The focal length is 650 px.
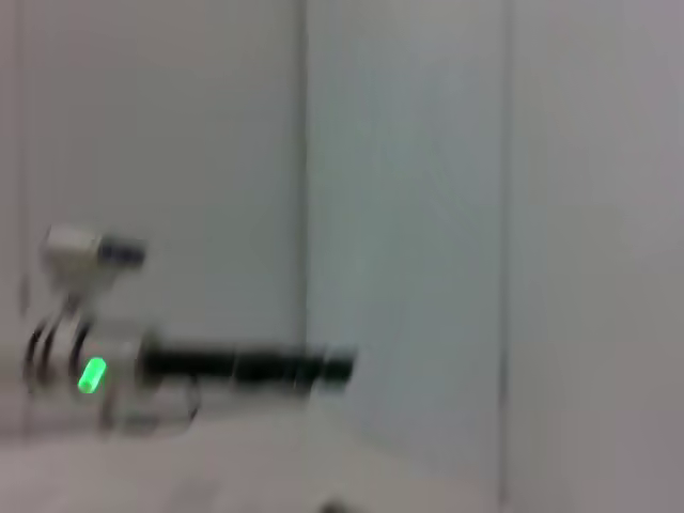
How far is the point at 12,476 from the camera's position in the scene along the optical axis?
2.130 feet

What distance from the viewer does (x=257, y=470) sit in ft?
2.241

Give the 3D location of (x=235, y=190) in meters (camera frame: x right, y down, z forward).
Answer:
(-0.153, -0.091, 0.871)

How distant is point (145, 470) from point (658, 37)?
2.004 ft

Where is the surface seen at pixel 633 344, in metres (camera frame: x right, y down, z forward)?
(0.221, 0.068, 0.509)

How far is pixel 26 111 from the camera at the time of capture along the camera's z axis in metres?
0.738

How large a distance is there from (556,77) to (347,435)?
486mm

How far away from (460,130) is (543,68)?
0.347ft

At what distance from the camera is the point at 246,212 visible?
88.2 centimetres

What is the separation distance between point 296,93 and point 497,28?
0.376 meters

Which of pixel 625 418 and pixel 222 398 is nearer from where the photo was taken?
pixel 625 418

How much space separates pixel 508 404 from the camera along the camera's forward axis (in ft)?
2.051

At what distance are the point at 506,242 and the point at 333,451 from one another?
12.66 inches

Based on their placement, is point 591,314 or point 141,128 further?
point 141,128

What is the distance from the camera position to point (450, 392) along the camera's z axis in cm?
69.3

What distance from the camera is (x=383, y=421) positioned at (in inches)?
31.51

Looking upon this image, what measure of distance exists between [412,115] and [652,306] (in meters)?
0.313

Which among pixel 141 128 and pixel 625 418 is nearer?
pixel 625 418

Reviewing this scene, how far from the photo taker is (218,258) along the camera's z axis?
34.20 inches

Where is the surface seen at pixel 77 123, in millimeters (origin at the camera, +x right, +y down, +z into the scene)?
(-318, -158, 765)

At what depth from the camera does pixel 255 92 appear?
868 millimetres
